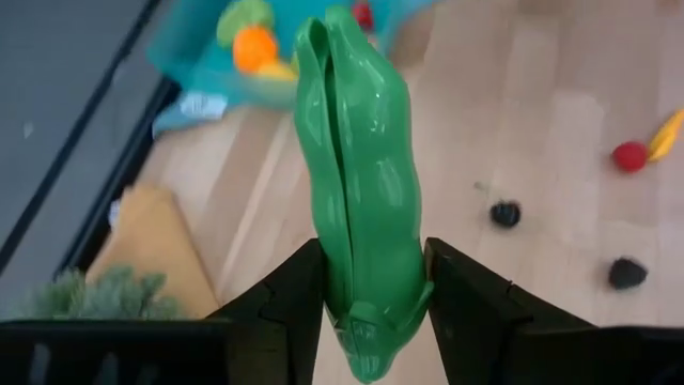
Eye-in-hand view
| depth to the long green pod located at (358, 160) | 7.9 cm |
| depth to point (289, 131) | 38.4 cm |
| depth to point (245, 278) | 31.3 cm |
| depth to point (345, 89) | 7.6 cm |
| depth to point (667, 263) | 28.0 cm |
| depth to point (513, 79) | 36.6 cm |
